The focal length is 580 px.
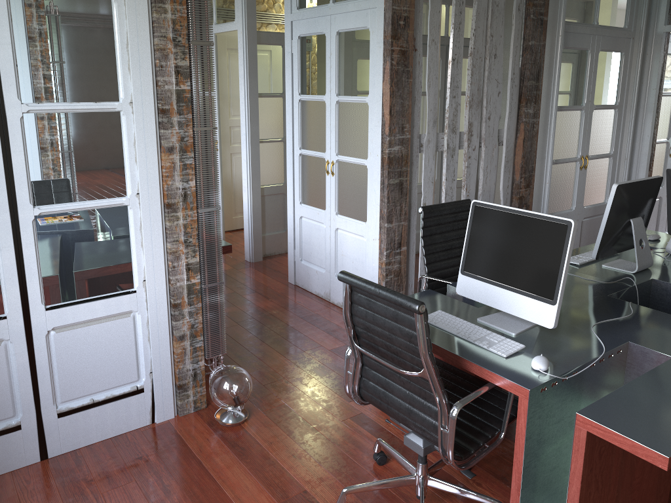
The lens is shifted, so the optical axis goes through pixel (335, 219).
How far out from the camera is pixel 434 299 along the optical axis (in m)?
2.67

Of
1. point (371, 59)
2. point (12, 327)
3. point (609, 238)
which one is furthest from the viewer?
point (371, 59)

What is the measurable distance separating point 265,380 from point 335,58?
2.27 meters

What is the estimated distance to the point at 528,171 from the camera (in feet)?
14.0

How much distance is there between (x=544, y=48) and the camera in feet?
13.5

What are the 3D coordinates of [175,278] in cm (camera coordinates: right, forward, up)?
(-79, 287, -30)

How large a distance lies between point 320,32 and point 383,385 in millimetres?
2884

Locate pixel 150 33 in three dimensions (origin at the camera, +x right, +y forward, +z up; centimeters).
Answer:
(-83, 261, 84)

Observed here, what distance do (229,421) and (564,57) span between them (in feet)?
11.5

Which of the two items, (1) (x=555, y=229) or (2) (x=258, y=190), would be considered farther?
(2) (x=258, y=190)

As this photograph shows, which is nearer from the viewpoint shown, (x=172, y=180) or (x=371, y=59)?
(x=172, y=180)

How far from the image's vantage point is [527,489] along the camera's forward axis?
1.99m

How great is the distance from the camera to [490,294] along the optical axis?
239cm

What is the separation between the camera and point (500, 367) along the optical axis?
6.66 ft

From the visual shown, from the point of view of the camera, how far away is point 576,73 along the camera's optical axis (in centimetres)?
450

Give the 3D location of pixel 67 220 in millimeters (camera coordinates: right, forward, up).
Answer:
(-1181, 2559, -6)

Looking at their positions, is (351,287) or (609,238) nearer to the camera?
(351,287)

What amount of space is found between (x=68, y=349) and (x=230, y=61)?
4.49m

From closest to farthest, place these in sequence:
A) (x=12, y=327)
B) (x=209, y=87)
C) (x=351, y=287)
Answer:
(x=351, y=287), (x=12, y=327), (x=209, y=87)

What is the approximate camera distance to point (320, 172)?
453 centimetres

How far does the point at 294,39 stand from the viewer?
4.56 metres

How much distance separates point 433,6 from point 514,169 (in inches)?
55.0

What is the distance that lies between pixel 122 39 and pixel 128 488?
6.38 ft
